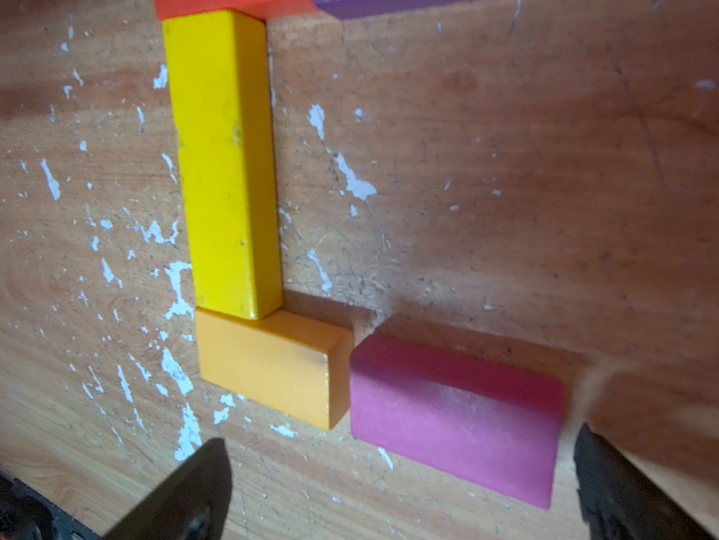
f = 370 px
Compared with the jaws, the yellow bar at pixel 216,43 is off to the left.
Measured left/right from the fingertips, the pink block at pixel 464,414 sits 1.6 centimeters right.
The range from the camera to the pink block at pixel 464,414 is 10.1 centimeters.
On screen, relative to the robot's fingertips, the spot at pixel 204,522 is lower.
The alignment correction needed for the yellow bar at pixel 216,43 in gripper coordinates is 5.7 centimeters left and 8.8 centimeters up.
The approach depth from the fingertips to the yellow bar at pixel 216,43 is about 6.1 centimeters.
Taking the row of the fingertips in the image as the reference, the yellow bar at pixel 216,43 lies above it.
